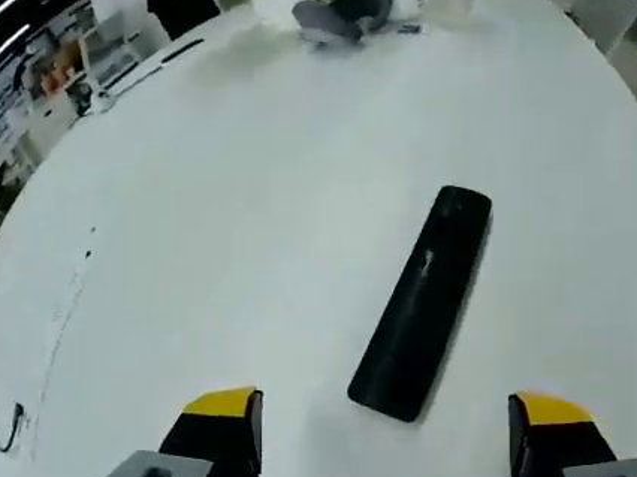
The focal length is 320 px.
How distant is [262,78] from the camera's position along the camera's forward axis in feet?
1.31

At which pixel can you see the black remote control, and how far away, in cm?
(423, 302), 15.9 cm

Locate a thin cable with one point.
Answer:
[18, 416]

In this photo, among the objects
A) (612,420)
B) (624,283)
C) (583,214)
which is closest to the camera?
(612,420)

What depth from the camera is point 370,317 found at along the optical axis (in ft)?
0.58

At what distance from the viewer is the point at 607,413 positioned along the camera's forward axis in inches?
3.92

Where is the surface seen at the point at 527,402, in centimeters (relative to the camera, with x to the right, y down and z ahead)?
(6.5, 5.5, 7.7)

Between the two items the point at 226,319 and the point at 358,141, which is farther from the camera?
the point at 358,141

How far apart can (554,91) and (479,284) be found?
293mm

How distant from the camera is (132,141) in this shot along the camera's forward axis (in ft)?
1.30

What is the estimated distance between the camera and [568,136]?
223 mm

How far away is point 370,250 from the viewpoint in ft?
0.66

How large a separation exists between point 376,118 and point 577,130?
21.1cm

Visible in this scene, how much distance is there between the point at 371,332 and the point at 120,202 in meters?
0.31

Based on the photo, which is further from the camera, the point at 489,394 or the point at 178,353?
the point at 178,353

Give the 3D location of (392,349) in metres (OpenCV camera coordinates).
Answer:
(0.036, 0.056, 0.150)

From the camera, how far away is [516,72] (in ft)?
1.00

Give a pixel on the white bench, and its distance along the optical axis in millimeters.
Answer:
[195,226], 253 millimeters

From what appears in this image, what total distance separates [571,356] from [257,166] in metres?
0.28

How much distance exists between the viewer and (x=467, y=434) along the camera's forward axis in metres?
0.12
